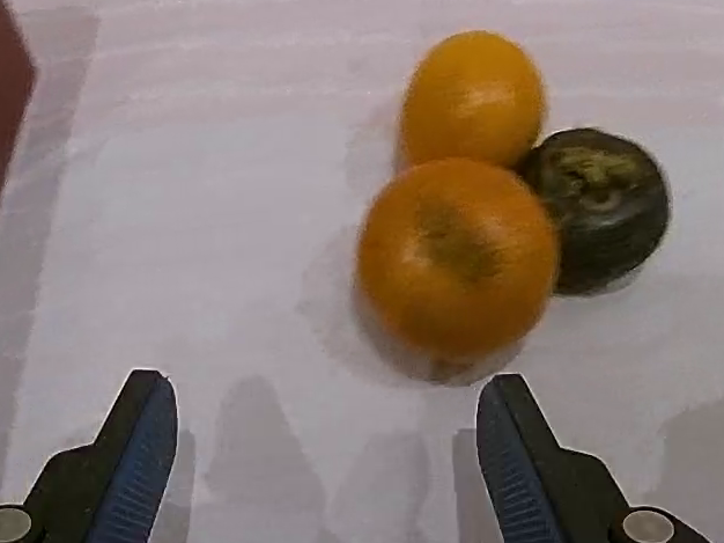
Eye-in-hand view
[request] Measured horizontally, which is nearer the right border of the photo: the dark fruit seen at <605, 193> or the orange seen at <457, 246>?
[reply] The dark fruit
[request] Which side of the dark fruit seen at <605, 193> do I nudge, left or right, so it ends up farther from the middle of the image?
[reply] Left
